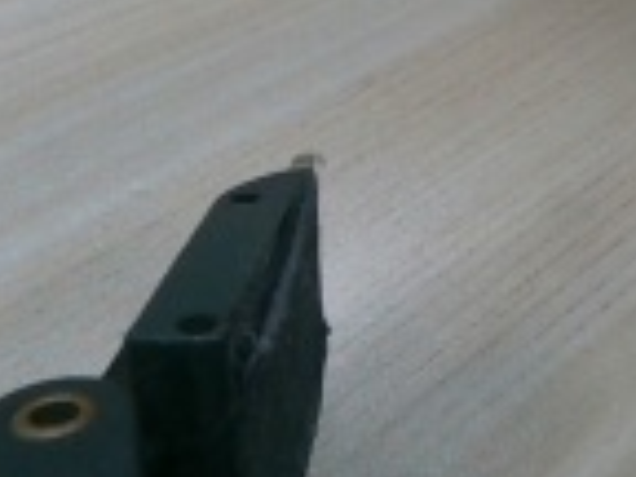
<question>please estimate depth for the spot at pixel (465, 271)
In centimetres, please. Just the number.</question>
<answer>13.2</answer>
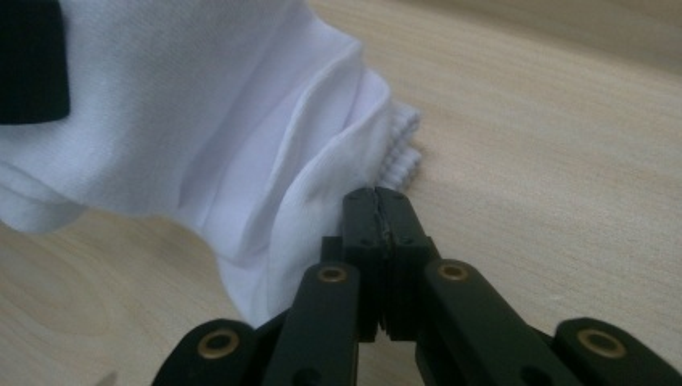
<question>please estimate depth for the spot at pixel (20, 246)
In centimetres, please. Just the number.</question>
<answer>15.9</answer>
